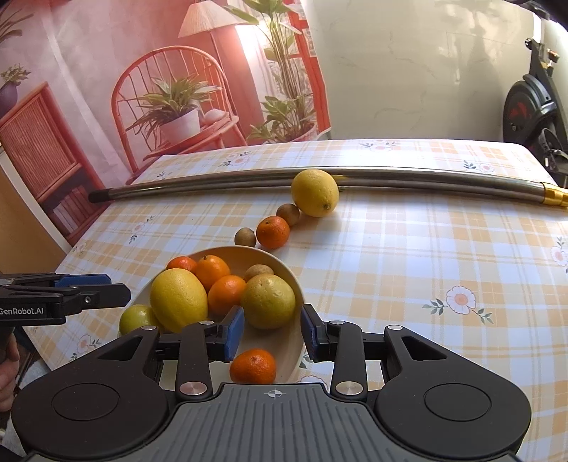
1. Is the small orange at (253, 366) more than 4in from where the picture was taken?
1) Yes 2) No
1)
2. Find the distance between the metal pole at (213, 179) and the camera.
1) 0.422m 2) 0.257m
1)
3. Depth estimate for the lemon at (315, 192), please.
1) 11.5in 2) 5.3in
1)
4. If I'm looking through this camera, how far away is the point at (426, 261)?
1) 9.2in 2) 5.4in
1)
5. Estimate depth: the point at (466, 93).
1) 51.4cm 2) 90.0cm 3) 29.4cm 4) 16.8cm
2)
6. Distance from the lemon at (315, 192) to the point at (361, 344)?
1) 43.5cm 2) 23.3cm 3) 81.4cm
2)
